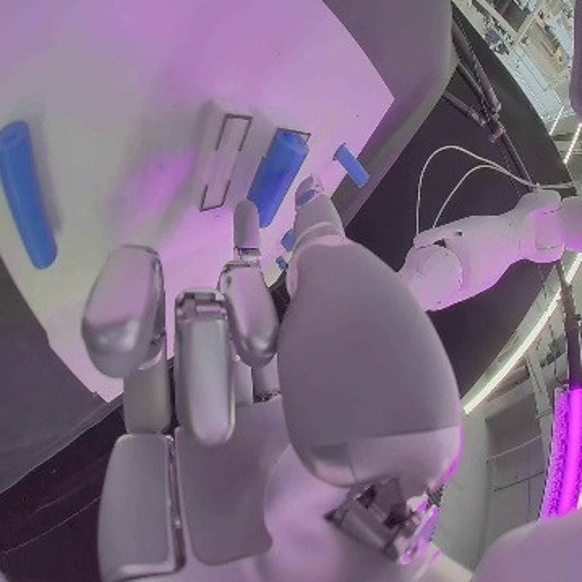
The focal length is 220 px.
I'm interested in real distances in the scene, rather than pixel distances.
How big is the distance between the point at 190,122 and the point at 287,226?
0.197 meters

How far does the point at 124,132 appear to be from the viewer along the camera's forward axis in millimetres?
66

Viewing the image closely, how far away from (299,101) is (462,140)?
0.671 meters

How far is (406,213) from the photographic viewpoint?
673mm

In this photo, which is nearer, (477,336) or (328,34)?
(328,34)

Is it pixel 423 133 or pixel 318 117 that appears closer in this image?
pixel 318 117

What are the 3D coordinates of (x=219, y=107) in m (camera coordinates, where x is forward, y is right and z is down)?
(0.089, -0.035, -0.072)

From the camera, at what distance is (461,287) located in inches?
11.90

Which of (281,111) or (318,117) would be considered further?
(318,117)

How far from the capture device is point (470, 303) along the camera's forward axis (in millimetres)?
748

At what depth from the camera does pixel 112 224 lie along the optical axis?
3.63 inches

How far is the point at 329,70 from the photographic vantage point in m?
0.126

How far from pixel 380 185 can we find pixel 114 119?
0.762 m

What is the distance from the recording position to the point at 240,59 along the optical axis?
0.080 metres

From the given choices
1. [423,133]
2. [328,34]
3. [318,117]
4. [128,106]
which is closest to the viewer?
[128,106]

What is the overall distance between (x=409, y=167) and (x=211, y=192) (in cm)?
69.7

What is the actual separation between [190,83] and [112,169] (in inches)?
1.85

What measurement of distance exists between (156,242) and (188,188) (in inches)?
1.51

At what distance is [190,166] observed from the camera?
10.9cm

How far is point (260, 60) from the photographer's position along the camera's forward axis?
8.8cm

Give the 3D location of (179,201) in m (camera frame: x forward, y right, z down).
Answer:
(0.121, -0.070, -0.044)

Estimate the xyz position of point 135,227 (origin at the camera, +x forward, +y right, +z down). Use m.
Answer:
(0.107, -0.091, -0.028)

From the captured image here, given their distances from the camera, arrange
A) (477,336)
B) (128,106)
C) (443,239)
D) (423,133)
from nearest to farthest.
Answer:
1. (128,106)
2. (443,239)
3. (423,133)
4. (477,336)
